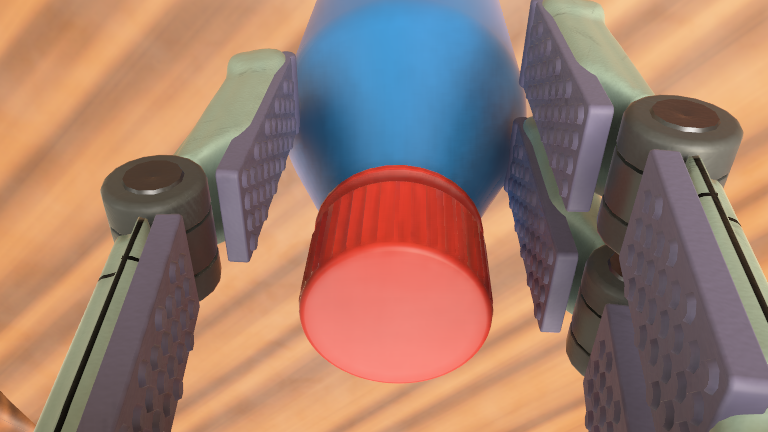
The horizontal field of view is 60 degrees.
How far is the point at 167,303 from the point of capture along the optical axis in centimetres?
8.3

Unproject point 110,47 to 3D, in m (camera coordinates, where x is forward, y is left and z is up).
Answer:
(0.381, 0.156, 0.096)

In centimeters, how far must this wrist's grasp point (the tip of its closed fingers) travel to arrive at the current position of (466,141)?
1.2

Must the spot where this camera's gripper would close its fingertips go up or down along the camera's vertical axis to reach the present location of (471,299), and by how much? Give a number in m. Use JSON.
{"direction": "down", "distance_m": 0.029}

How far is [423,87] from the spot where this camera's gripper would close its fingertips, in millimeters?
11

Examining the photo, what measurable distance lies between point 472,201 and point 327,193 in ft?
0.095

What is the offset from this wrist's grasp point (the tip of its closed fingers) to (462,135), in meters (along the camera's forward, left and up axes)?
(0.002, -0.011, 0.000)

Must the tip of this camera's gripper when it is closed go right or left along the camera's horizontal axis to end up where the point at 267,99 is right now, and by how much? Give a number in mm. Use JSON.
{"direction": "left", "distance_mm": 25}

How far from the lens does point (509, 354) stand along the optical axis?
51.4 cm

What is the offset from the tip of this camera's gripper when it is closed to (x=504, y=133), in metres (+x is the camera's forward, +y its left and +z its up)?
(0.015, -0.022, 0.002)

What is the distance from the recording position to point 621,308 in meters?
0.097

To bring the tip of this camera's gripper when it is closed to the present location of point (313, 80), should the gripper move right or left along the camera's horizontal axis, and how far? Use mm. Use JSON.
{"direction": "left", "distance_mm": 19}

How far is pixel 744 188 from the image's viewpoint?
41.8 centimetres

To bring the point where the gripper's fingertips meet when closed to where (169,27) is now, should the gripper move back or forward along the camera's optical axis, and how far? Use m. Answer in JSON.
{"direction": "forward", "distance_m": 0.243}

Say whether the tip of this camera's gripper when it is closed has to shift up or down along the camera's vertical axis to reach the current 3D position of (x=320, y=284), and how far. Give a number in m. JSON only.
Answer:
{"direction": "down", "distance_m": 0.026}

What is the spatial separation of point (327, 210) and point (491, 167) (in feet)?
0.128

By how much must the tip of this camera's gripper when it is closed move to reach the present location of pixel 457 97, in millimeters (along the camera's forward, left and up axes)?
(5, -11, 8)

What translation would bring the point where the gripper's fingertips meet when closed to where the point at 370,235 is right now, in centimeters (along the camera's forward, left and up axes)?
(-2.6, 0.6, -1.9)

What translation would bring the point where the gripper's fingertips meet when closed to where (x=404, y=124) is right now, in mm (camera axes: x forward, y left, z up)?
(-2, 0, 2)

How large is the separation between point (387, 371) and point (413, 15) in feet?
0.246
